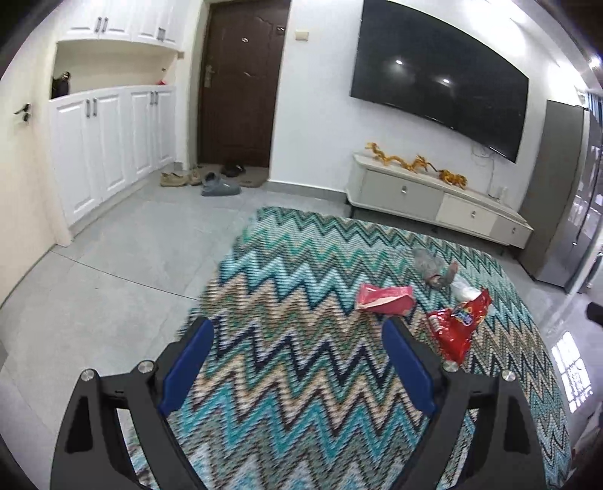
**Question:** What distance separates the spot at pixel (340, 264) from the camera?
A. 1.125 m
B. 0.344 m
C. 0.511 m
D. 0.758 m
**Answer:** B

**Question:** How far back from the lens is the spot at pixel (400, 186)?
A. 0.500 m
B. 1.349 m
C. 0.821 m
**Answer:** B

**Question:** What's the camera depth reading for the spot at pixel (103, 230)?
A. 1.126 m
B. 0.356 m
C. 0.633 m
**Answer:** A

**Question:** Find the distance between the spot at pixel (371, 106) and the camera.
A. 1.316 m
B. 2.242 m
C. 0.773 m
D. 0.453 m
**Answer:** A

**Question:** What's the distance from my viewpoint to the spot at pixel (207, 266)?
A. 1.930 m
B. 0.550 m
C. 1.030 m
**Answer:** C

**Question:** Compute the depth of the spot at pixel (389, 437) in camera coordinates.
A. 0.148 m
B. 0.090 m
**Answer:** A

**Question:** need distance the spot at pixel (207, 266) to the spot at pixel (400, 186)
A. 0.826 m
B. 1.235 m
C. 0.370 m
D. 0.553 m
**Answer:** B

